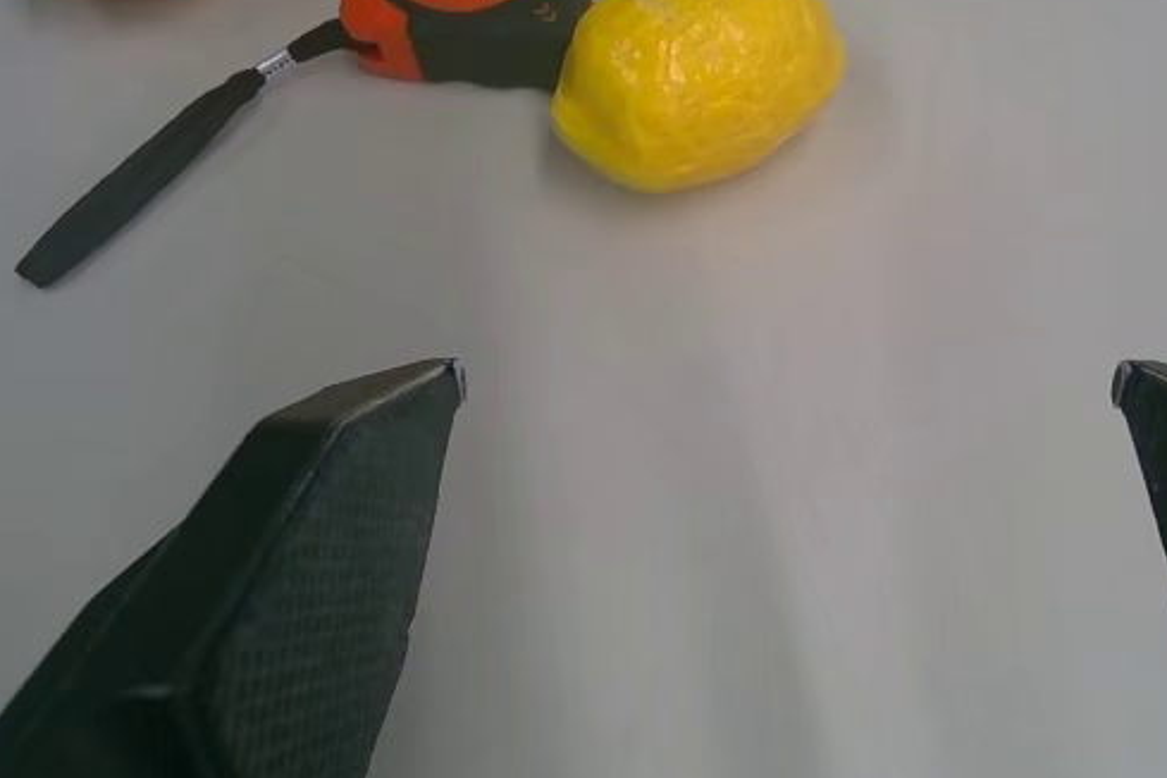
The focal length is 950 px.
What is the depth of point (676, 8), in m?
0.222
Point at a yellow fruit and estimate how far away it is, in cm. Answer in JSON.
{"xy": [709, 56], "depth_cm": 22.1}
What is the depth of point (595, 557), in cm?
21.1
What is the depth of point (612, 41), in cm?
21.8
